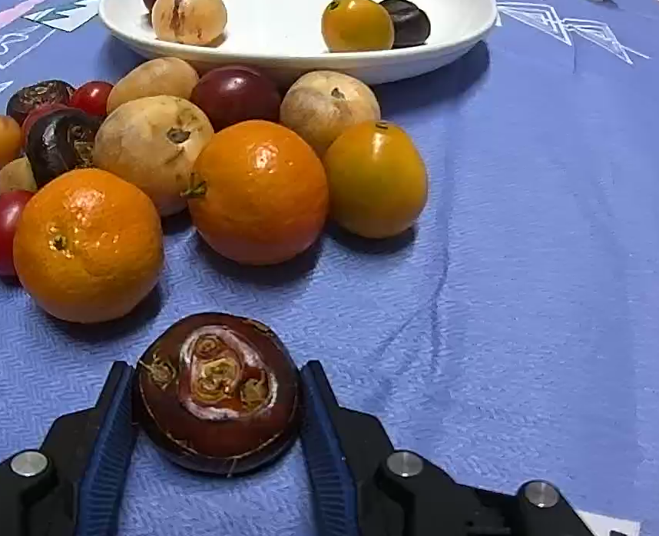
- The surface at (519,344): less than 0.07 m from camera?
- Nope
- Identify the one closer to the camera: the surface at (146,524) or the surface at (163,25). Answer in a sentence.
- Out of the surface at (146,524) and the surface at (163,25), closest to the camera is the surface at (146,524).
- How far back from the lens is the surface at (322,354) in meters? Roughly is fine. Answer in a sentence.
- By my estimate, the surface at (322,354) is 0.14 m from the camera.
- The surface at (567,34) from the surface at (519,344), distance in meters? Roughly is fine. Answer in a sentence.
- Between the surface at (567,34) and the surface at (519,344), the distance is 0.31 m.
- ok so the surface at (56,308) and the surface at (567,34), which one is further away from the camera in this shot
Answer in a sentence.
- Between the surface at (56,308) and the surface at (567,34), the more distant from the lens is the surface at (567,34).
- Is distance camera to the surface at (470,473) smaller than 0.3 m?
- Yep
